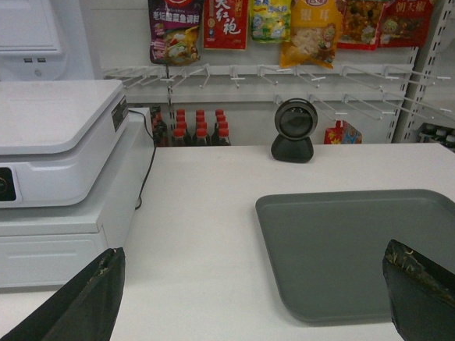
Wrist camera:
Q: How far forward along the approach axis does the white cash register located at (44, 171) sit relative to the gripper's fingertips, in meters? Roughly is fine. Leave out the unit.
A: 0.20
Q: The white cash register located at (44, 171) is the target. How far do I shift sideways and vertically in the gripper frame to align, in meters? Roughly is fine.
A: left: 0.19 / down: 0.08
